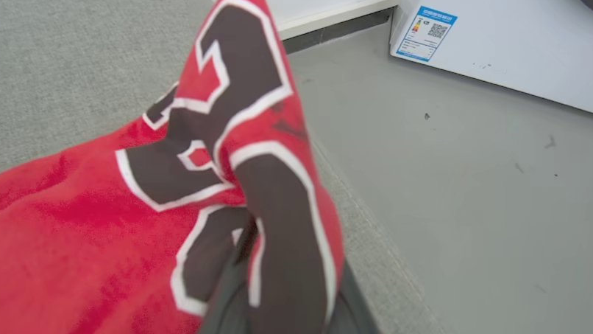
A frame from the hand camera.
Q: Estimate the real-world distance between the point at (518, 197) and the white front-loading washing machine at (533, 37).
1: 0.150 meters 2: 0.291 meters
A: 2
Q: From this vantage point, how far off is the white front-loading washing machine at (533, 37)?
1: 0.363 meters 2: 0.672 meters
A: 2
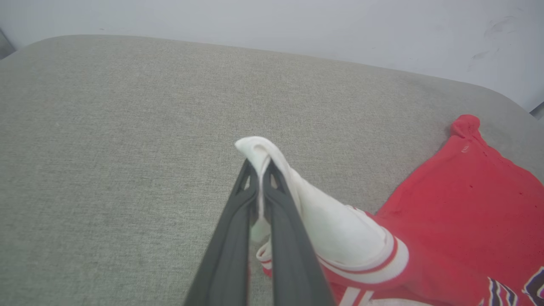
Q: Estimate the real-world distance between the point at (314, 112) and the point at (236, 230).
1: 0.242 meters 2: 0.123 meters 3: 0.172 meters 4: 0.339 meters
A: 1
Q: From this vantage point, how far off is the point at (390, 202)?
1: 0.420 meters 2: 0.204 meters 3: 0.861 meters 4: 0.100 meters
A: 2
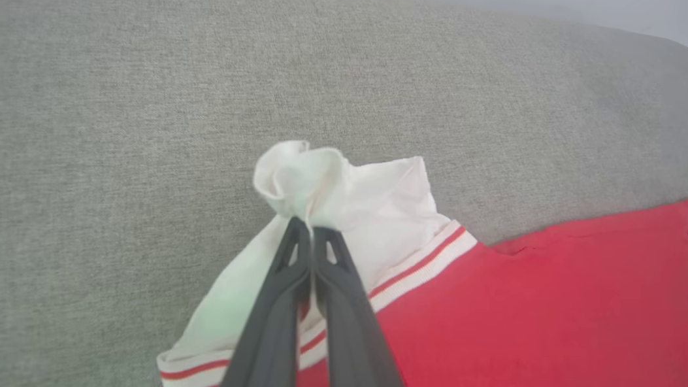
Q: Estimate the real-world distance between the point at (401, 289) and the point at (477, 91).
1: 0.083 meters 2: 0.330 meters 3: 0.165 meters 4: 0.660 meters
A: 3
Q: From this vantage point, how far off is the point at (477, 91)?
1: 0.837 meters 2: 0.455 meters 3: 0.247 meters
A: 3
